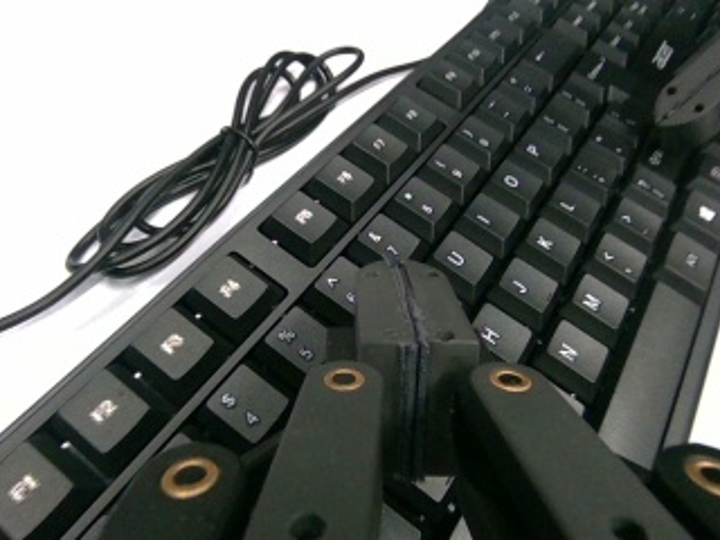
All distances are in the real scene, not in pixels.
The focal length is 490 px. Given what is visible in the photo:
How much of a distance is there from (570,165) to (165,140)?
0.141 meters

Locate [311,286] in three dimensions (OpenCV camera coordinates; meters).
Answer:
(-0.013, 0.004, 0.128)

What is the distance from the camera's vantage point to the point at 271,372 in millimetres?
115

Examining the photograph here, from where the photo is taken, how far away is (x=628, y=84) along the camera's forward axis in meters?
0.197

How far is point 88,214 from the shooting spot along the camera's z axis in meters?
0.151

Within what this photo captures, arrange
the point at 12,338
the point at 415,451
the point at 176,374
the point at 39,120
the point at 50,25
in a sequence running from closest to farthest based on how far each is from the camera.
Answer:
the point at 415,451 → the point at 176,374 → the point at 12,338 → the point at 39,120 → the point at 50,25

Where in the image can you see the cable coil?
(217, 158)

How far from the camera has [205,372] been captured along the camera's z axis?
11.0cm

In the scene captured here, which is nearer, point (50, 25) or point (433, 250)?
point (433, 250)

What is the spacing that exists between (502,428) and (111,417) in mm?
81

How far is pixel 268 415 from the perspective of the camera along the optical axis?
10.6 cm

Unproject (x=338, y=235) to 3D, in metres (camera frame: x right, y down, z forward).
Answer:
(-0.006, -0.010, 0.137)

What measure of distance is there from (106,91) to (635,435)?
0.203 meters

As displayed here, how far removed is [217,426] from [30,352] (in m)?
0.061

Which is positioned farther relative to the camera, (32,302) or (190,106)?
(190,106)

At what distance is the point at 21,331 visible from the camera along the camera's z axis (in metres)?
0.128

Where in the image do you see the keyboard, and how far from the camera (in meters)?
[554,190], 0.160 meters

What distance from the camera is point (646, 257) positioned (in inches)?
5.89

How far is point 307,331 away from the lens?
0.117m
